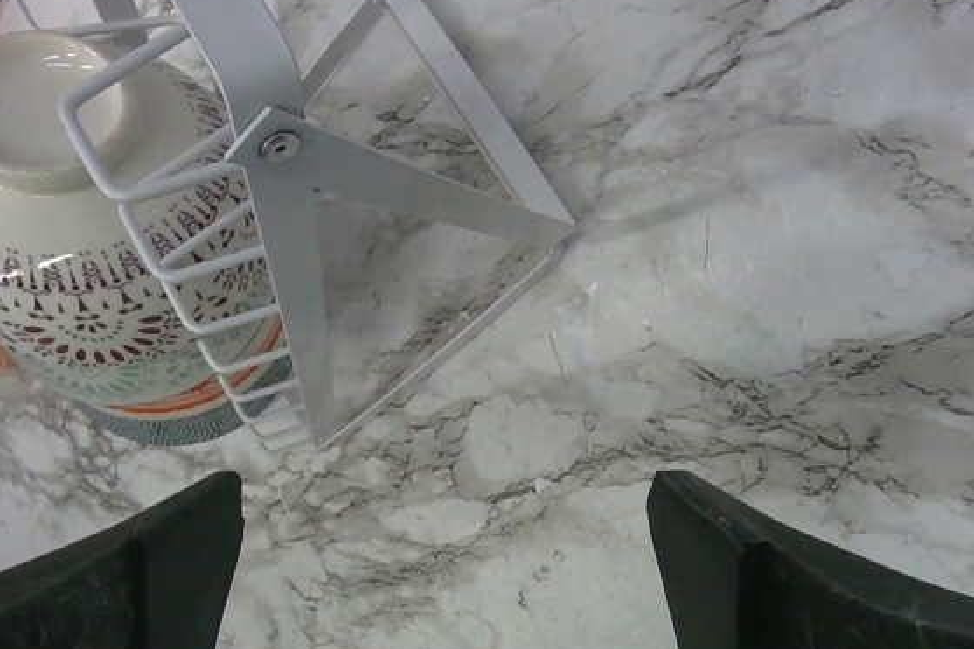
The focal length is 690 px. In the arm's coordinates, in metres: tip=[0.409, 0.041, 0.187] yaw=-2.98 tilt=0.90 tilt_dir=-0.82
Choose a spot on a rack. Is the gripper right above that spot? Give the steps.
Rack: pixel (289, 158)
Spot straight below the gripper: (686, 382)
Offset right in the picture ≈ -0.026 m
Offset up in the picture ≈ 0.067 m
Picture right, in the arm's axes = (cos(yaw), sin(yaw)) = (cos(-2.98), sin(-2.98)) = (-0.987, -0.161)
Picture up, in the arm's axes = (-sin(yaw), cos(yaw)) = (0.161, -0.987)
Move = offset right * picture right + offset up * picture up = -0.026 * (-0.987, -0.161) + 0.067 * (0.161, -0.987) = (0.036, -0.062) m
Target = tip + move = (0.409, 0.041) + (0.036, -0.062) = (0.445, -0.021) m
Length of the move = sqrt(0.036^2 + (-0.062)^2) = 0.072 m
Lined up (within 0.02 m)? 0.072 >= 0.02, so no
